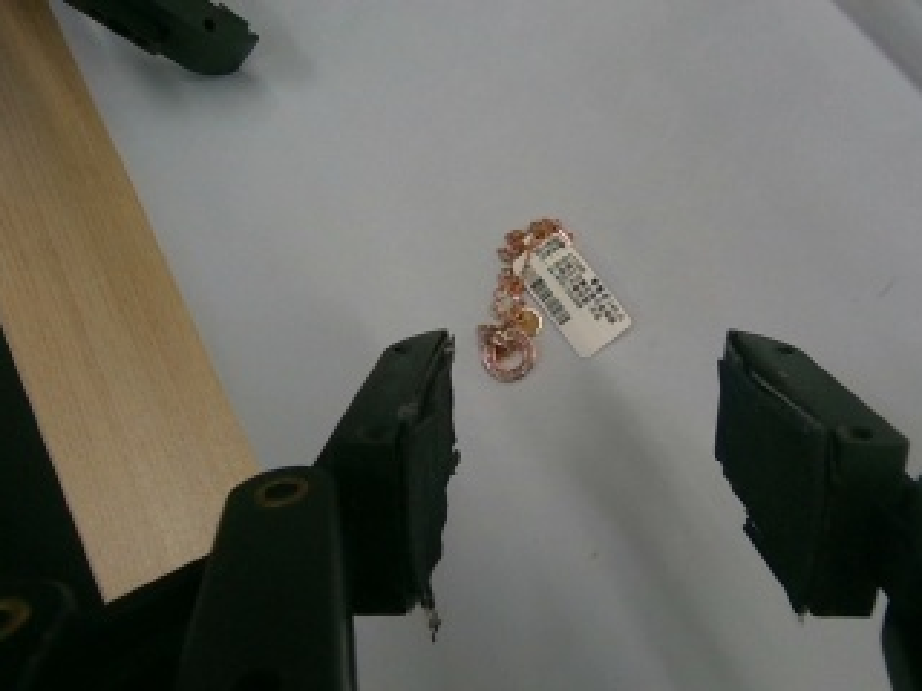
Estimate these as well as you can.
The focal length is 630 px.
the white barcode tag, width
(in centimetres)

1.4 cm

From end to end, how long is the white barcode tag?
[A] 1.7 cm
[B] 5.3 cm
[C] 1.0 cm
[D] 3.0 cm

D

